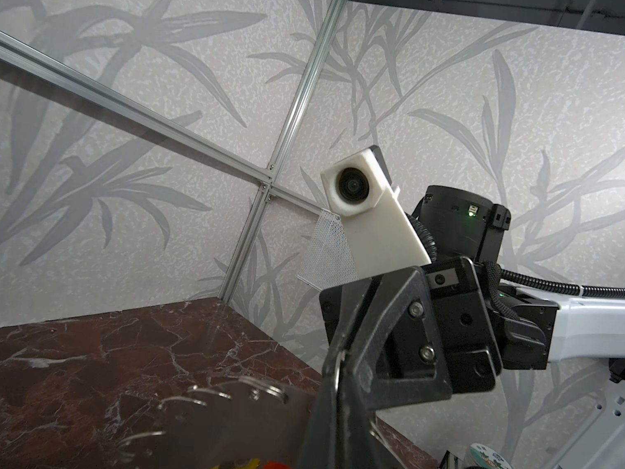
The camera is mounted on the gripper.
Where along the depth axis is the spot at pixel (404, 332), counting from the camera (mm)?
144 mm

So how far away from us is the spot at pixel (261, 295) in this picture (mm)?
887 mm

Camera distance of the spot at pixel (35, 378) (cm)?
43.0 cm

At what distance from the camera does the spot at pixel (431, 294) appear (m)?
0.166 m

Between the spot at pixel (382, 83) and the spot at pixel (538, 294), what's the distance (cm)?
69.0 cm

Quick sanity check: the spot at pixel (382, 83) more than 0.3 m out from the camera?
yep

